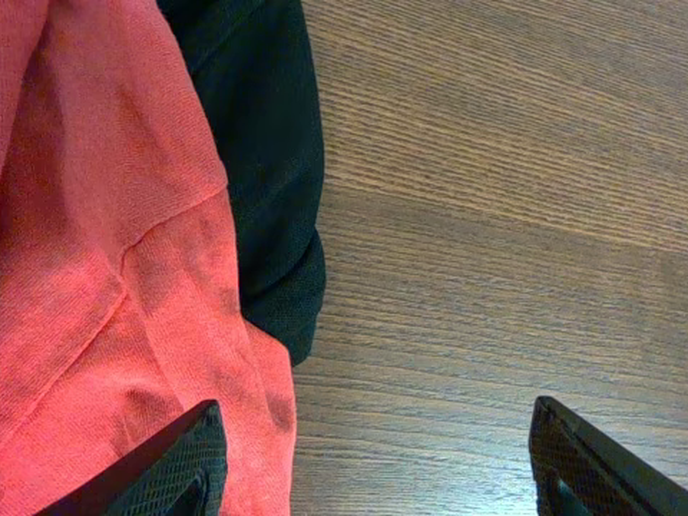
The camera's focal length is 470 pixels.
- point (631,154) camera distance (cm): 20.2
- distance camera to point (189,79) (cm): 13.7
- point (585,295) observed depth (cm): 19.7
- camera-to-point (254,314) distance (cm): 15.8
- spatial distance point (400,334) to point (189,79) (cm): 11.5
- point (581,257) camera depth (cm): 19.7
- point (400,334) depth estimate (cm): 18.2
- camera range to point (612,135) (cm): 20.0
